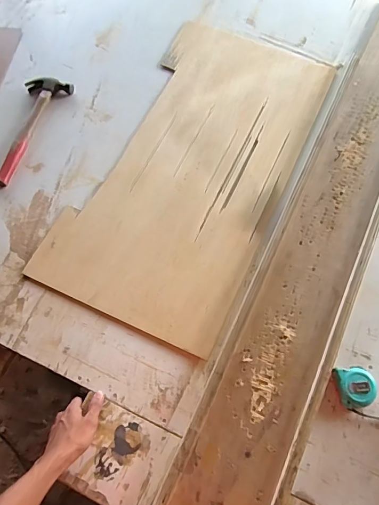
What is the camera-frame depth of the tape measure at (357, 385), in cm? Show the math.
Edges: (337, 388), (377, 388)
Physical size across the line of sight ≈ 6.9 cm
Size in pixels = 377 − 337 = 40 px
Focal length ≈ 370 px
Depth = focal length × physical size / size in pixels = 370 × 6.9 / 40 = 63.8 cm
